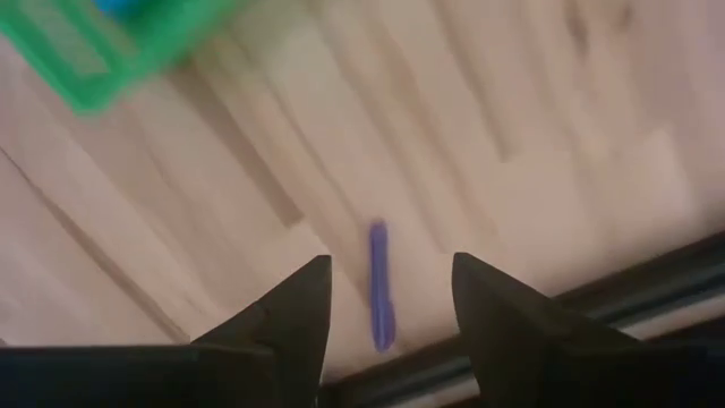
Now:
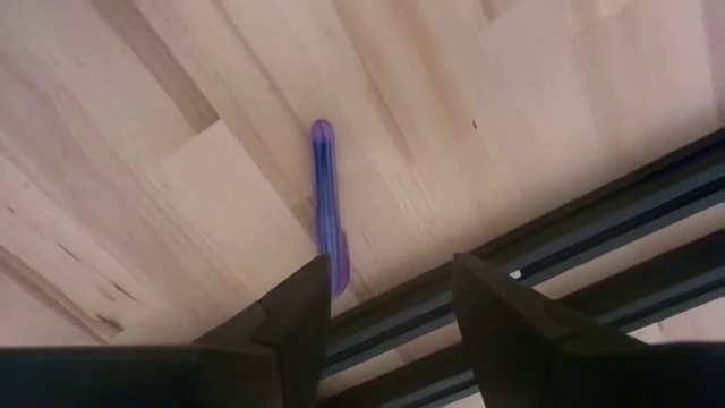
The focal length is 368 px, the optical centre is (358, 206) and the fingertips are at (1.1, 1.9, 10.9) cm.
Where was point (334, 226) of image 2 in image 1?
[383, 297]
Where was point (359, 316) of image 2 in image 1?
[401, 367]
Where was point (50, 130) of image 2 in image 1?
[189, 223]
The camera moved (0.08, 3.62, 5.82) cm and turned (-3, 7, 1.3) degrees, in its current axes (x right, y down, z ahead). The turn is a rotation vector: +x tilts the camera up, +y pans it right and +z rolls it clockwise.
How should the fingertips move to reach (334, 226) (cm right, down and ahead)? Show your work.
In image 1: (383, 297)
Lens distortion: small
Corrected for the turn = (383, 297) rotated by (3, -7, -1.3) degrees = (340, 277)
Disparity in y = 277 - 226 = 51 px
Pixels from centre = 277 - 206 = 71 px
Depth = (focal length * move down - pixels from centre * move ahead) / disparity = (368 * 3.62 - 71 * 5.82) / 51 = (1332.16 - 413.22) / 51 = 918.94 / 51 = 18.0 cm
Right of the camera = (x - centre x) * depth / focal length = (334 - 358) * 18.0 / 368 = -1.2 cm
Down from the camera = (y - centre y) * depth / focal length = (226 - 206) * 18.0 / 368 = 1.0 cm
From the fingertips = (right, down, depth) - fingertips = (-1.2, 1.0, 18.0) - (1.1, 1.9, 10.9) = (-2.3, -0.9, 7.1) cm
Between the fingers? no
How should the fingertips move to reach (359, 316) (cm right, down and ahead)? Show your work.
In image 1: (401, 367)
Lens distortion: small
Corrected for the turn = (401, 367) rotated by (3, -7, -1.3) degrees = (359, 343)
Disparity in y = 343 - 316 = 27 px
Pixels from centre = 343 - 206 = 137 px
Depth = (focal length * move down - pixels from centre * move ahead) / disparity = (368 * 3.62 - 137 * 5.82) / 27 = (1332.16 - 797.34) / 27 = 534.82 / 27 = 19.8 cm
Right of the camera = (x - centre x) * depth / focal length = (359 - 358) * 19.8 / 368 = 0.1 cm
Down from the camera = (y - centre y) * depth / focal length = (316 - 206) * 19.8 / 368 = 5.9 cm
From the fingertips = (right, down, depth) - fingertips = (0.1, 5.9, 19.8) - (1.1, 1.9, 10.9) = (-1.0, 4.0, 8.9) cm
Between the fingers? no
